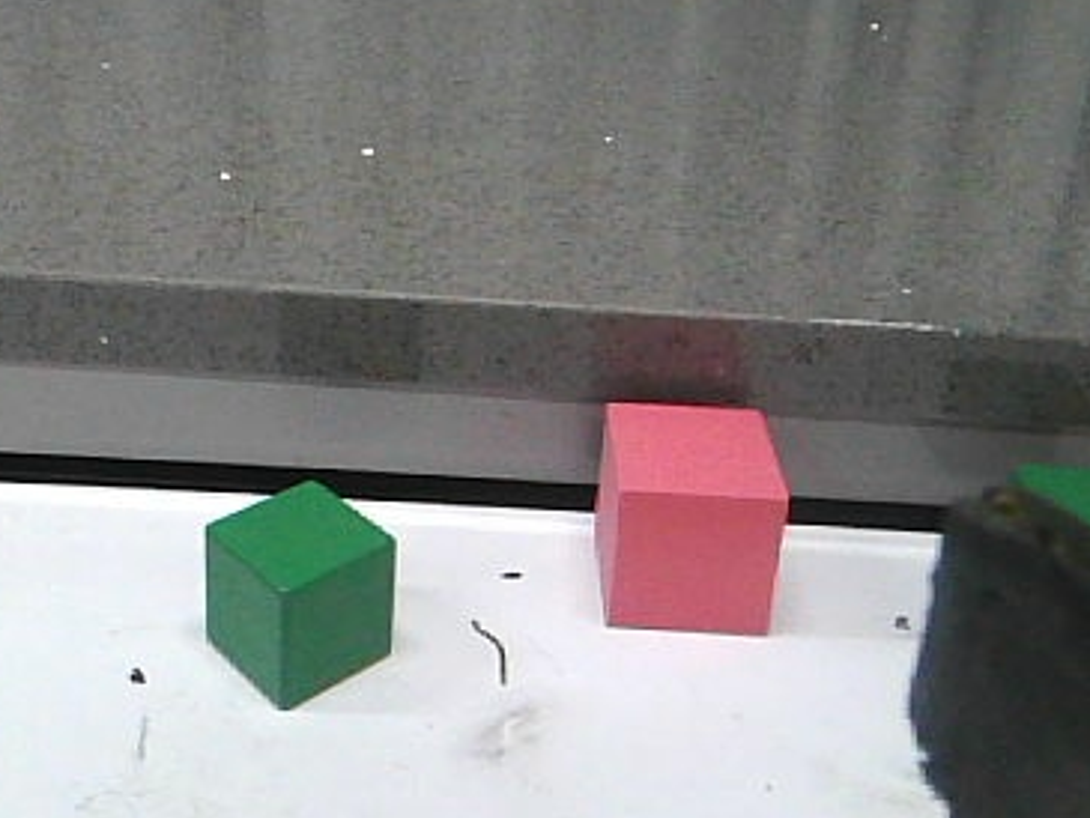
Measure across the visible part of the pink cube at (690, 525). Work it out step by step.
True size ~ 8.1 cm
Edges: (684, 627), (698, 406)
Size in the image = sqrt((698 - 684)**2 + (627 - 406)**2) = 221 px
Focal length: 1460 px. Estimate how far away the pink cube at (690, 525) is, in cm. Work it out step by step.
Distance from the camera = focal length * true size / size in the image = 1460 * 8.1 / 221 = 53.5 cm
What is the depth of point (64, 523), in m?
0.58
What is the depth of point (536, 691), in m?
0.51
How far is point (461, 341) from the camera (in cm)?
57.5
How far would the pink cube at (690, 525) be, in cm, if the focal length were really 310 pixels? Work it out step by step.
Distance from the camera = focal length * true size / size in the image = 310 * 8.1 / 221 = 11.4 cm
